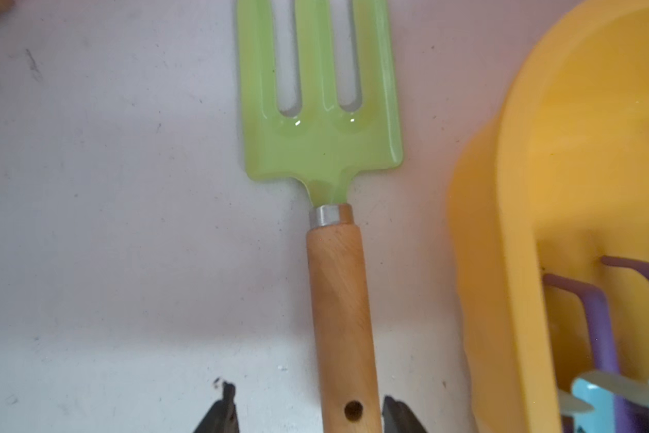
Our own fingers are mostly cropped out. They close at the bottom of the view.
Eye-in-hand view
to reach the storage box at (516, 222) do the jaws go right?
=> Yes
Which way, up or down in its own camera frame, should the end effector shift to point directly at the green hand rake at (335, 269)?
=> Up
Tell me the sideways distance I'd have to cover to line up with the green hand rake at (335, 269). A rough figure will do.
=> Right 0.01 m
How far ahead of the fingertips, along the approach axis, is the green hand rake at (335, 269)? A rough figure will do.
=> Roughly 0.05 m
